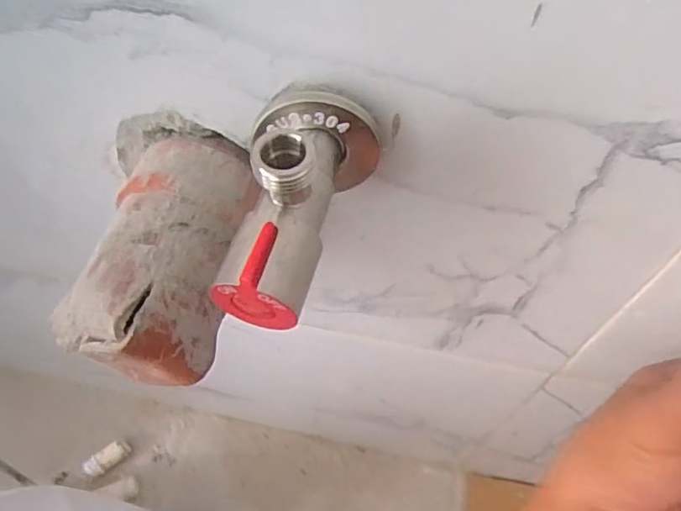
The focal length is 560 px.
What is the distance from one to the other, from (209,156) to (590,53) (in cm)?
14.3

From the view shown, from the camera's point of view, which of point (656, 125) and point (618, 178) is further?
point (618, 178)

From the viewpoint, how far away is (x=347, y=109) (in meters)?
0.189

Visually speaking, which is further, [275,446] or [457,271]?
[275,446]

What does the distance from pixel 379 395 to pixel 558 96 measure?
1.120ft

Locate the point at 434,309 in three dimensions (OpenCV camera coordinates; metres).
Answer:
(0.053, 0.031, 0.314)

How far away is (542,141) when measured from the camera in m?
0.193

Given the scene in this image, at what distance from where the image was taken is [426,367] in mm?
403

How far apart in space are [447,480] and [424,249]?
0.416 metres

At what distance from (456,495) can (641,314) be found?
39.5cm

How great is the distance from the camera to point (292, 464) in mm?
602

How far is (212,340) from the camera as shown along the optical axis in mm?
217

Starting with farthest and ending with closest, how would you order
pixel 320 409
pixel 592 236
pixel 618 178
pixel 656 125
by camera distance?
1. pixel 320 409
2. pixel 592 236
3. pixel 618 178
4. pixel 656 125

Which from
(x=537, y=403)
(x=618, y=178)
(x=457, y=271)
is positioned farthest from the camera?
(x=537, y=403)

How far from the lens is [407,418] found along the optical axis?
1.626ft

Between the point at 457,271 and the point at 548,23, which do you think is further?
the point at 457,271

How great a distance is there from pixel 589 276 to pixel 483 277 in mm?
49

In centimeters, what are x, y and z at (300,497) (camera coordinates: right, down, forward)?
(-4.2, 25.3, 58.0)

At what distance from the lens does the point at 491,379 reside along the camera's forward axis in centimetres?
38.5

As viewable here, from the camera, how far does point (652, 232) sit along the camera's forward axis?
22.2 centimetres

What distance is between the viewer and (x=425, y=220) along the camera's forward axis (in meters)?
0.248

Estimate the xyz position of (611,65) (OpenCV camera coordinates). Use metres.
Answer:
(0.088, -0.062, 0.180)

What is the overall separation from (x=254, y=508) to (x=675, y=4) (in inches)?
21.82
